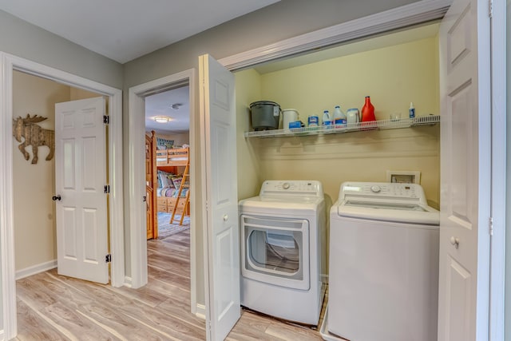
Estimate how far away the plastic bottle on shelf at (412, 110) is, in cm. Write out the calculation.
Edge pixels: (411, 102), (412, 118)
Actual size ≈ 13.2 cm
Size in the image = sqrt((412 - 411)^2 + (118 - 102)^2) = 16 px
Focal length ≈ 210 px
Distance = focal length * actual size / size in the image = 210 * 13.2 / 16 = 173.2 cm
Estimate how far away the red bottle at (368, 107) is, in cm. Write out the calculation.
Edge pixels: (366, 95), (368, 122)
Actual size ≈ 23.9 cm
Size in the image = sqrt((368 - 366)^2 + (122 - 95)^2) = 27 px
Distance = focal length * actual size / size in the image = 210 * 23.9 / 27 = 185.9 cm
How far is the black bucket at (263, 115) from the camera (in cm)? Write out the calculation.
Edge pixels: (249, 114), (280, 114)
Actual size ≈ 31.2 cm
Size in the image = 280 - 249 = 31 px
Distance = focal length * actual size / size in the image = 210 * 31.2 / 31 = 211.4 cm
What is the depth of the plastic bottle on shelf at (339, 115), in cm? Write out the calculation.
Edge pixels: (338, 105), (339, 125)
Actual size ≈ 19.5 cm
Size in the image = sqrt((339 - 338)^2 + (125 - 105)^2) = 20 px
Distance = focal length * actual size / size in the image = 210 * 19.5 / 20 = 204.8 cm
